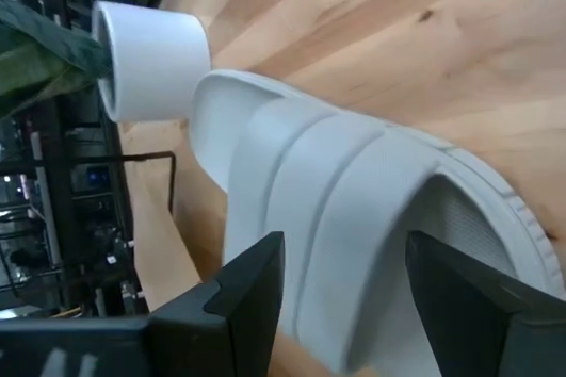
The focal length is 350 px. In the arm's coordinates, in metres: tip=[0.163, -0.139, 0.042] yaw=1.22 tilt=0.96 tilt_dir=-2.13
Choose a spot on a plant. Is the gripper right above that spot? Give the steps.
Plant: pixel (36, 61)
Where the gripper would land: (357, 242)
Offset right in the picture ≈ -0.238 m
Offset up in the picture ≈ 0.080 m
Picture right, in the arm's axes = (cos(yaw), sin(yaw)) = (cos(1.22), sin(1.22)) = (0.344, 0.939)
Picture up, in the arm's axes = (-sin(yaw), cos(yaw)) = (-0.939, 0.344)
Move = offset right * picture right + offset up * picture up = -0.238 * (0.344, 0.939) + 0.080 * (-0.939, 0.344) = (-0.157, -0.196) m
Goal = tip + move = (0.163, -0.139) + (-0.157, -0.196) = (0.006, -0.335) m
Length of the move = sqrt((-0.157)^2 + (-0.196)^2) = 0.251 m
Lined up (within 0.02 m)? 0.251 >= 0.02, so no
